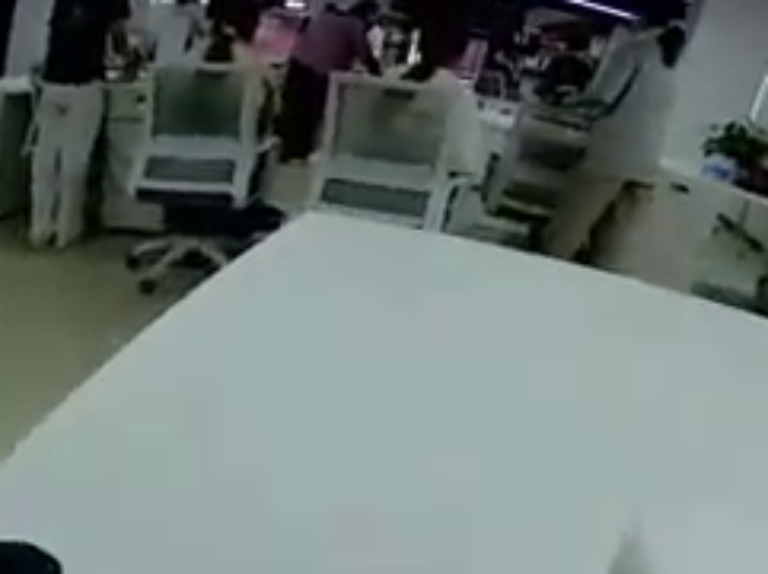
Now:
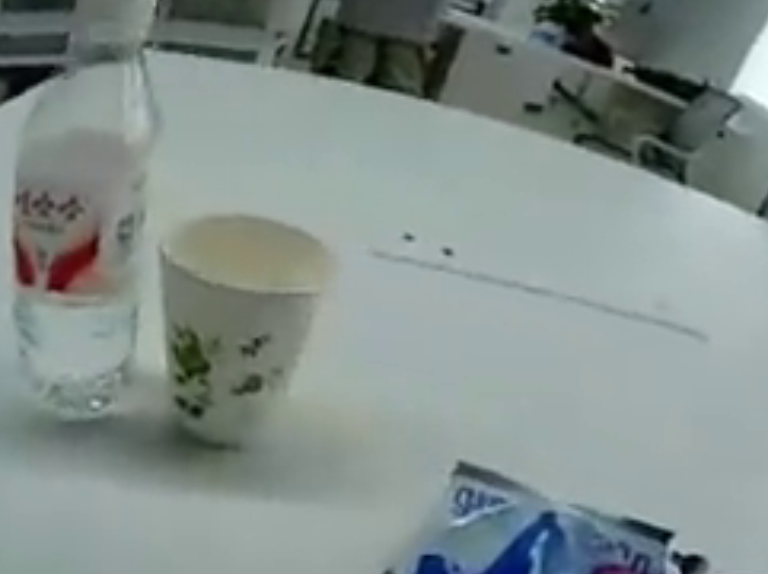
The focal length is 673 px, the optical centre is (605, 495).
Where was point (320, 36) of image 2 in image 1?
[490, 171]
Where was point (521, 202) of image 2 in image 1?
out of view
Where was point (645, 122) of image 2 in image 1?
out of view
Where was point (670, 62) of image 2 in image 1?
out of view
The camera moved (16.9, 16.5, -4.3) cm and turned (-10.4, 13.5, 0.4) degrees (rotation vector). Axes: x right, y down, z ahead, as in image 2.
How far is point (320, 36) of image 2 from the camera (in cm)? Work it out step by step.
Match in image 1: (490, 171)
Lens distortion: too large to triangulate
Depth ~ 207.6 cm
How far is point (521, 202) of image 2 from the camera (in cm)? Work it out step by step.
Match in image 1: out of view, so can't triangulate
Depth ~ 64.2 cm
